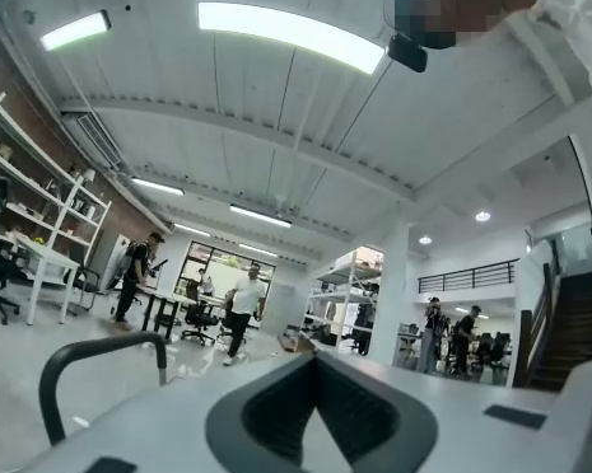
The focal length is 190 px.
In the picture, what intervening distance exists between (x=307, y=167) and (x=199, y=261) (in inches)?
139.96

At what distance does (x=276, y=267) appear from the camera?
15.978 feet

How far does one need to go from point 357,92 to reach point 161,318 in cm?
320.4

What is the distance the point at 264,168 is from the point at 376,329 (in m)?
2.420

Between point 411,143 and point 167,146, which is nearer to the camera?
point 411,143

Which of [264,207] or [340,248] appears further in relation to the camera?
[340,248]

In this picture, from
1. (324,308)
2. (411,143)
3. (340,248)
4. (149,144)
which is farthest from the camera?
(324,308)

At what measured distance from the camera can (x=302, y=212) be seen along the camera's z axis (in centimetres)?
336.0

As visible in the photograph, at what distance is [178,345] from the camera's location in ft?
7.350

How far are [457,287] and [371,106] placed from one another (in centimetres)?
721.9

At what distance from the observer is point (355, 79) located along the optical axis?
1219 mm

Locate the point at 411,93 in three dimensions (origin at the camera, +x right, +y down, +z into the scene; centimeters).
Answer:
(84.3, -112.1, 114.7)

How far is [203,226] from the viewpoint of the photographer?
168.58 inches

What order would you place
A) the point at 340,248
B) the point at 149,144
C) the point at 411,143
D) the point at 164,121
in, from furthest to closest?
1. the point at 340,248
2. the point at 149,144
3. the point at 164,121
4. the point at 411,143

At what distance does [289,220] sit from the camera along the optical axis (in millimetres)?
3447

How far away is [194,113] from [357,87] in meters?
1.570

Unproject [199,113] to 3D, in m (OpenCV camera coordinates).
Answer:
(-1.002, -1.270, 1.741)

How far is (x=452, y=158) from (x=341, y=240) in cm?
237.8

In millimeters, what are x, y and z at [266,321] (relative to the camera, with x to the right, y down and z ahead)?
(-804, 2220, 4764)

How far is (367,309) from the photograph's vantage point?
315.3cm

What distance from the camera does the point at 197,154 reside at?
97.49 inches

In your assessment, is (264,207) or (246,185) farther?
(264,207)

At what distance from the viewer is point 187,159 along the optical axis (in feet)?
8.580
